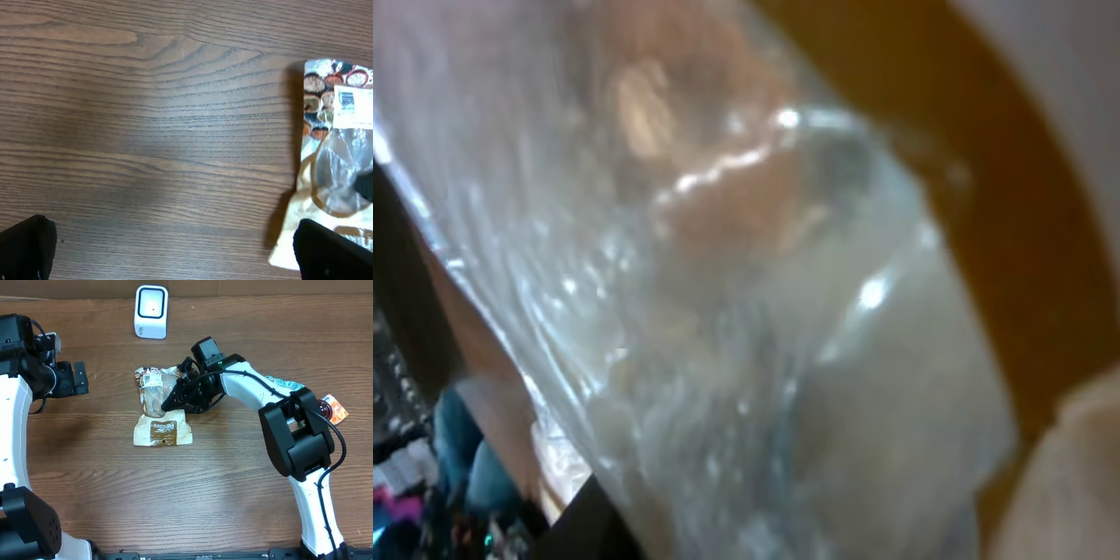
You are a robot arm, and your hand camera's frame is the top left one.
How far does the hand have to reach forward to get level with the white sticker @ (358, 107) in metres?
0.173
